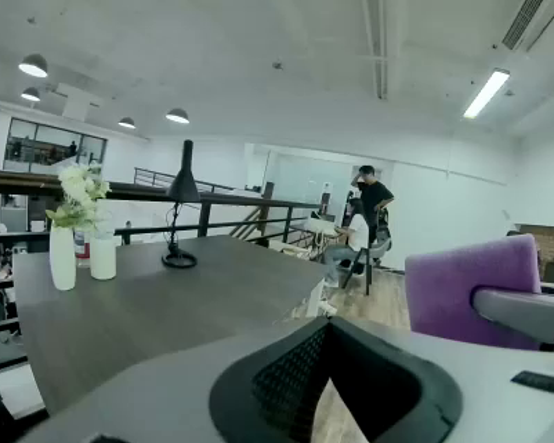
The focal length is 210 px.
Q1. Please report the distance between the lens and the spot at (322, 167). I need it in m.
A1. ~5.633 m.

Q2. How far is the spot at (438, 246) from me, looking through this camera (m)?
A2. ~3.144 m.

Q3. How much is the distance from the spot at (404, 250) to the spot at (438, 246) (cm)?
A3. ~69.4 cm.

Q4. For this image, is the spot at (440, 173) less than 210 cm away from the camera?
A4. No.

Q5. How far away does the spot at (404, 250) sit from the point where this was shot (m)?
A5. ~3.451 m.

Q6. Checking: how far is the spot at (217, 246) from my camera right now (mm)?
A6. ~1244 mm.

